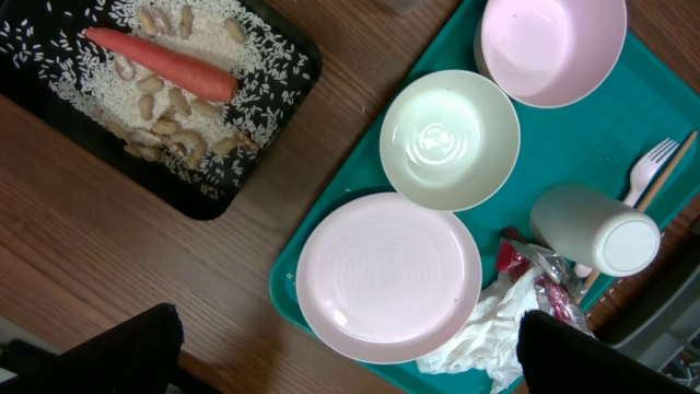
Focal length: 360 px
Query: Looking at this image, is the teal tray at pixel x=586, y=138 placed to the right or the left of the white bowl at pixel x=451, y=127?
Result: right
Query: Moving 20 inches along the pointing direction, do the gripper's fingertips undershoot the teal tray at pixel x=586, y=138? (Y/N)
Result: N
